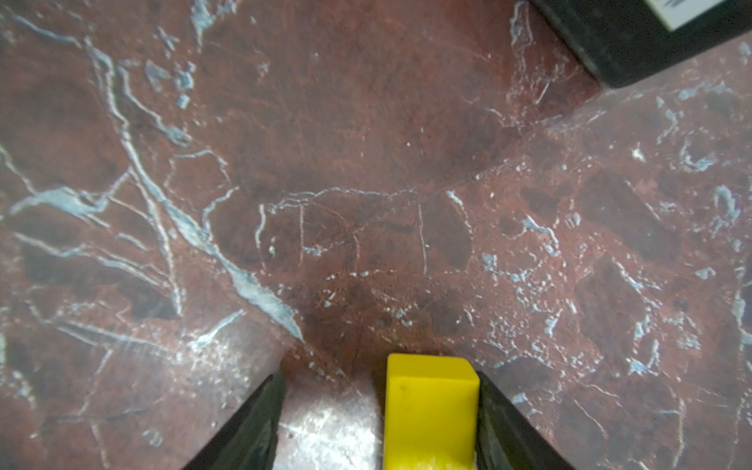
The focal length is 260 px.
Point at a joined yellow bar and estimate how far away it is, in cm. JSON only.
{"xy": [432, 384], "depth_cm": 8.3}
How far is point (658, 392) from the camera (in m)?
0.116
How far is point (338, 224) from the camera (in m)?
0.099
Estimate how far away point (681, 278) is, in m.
0.115
